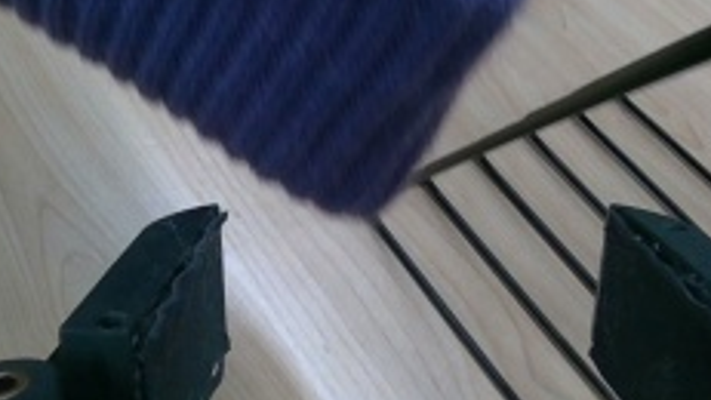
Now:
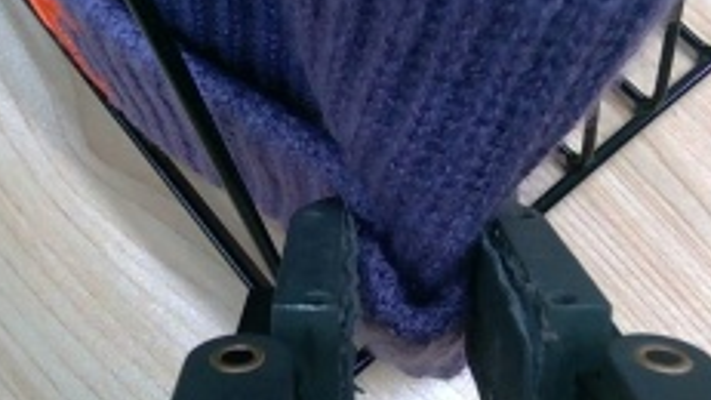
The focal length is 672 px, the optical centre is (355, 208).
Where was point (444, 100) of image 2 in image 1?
on the gripper
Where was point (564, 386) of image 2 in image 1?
on the gripper
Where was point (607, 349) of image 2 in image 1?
on the gripper
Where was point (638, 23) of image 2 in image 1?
on the gripper
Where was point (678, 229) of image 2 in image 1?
out of view
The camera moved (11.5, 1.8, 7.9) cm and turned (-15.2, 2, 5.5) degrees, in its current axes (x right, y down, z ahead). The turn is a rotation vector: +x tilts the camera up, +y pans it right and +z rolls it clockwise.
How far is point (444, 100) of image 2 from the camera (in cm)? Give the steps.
Same point in image 1: it moves with the camera, so can't triangulate
Estimated depth ≈ 6.8 cm
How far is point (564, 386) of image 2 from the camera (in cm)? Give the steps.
Same point in image 1: it moves with the camera, so can't triangulate
Estimated depth ≈ 6.8 cm
